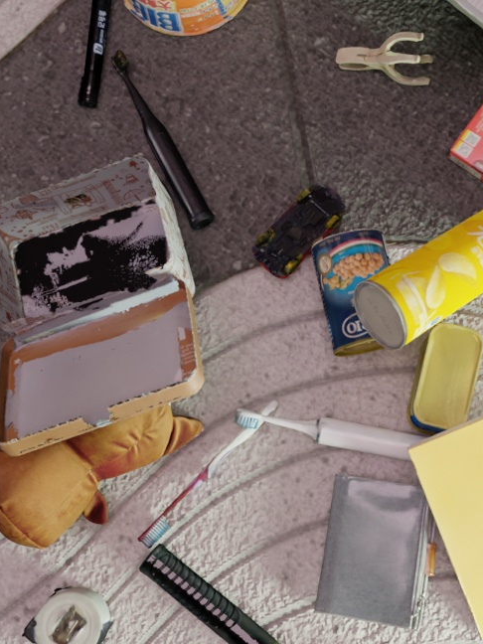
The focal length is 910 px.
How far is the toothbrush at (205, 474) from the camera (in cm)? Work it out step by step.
Edge pixels: (271, 401), (145, 546)
Physical size across the line of sight: about 18.7 cm
Size in the image = sqrt((271 - 145)^2 + (546 - 401)^2) = 192 px
Depth = focal length * physical size / size in the image = 910 * 18.7 / 192 = 88.6 cm
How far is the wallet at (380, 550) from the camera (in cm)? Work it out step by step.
Edge pixels: (388, 481), (366, 621)
Physical size across the line of sight: about 13.3 cm
Size in the image = sqrt((388 - 366)^2 + (621 - 481)^2) = 142 px
Depth = focal length * physical size / size in the image = 910 * 13.3 / 142 = 85.2 cm
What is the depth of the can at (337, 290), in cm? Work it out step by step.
Edge pixels: (342, 232), (370, 351)
Physical size across the line of sight: about 11.9 cm
Size in the image = sqrt((370 - 342)^2 + (351 - 232)^2) = 122 px
Depth = focal length * physical size / size in the image = 910 * 11.9 / 122 = 88.8 cm
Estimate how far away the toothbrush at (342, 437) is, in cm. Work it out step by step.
Edge pixels: (236, 414), (411, 447)
Physical size across the line of sight: about 17.1 cm
Size in the image = sqrt((411 - 236)^2 + (447 - 414)^2) = 178 px
Depth = focal length * physical size / size in the image = 910 * 17.1 / 178 = 87.4 cm
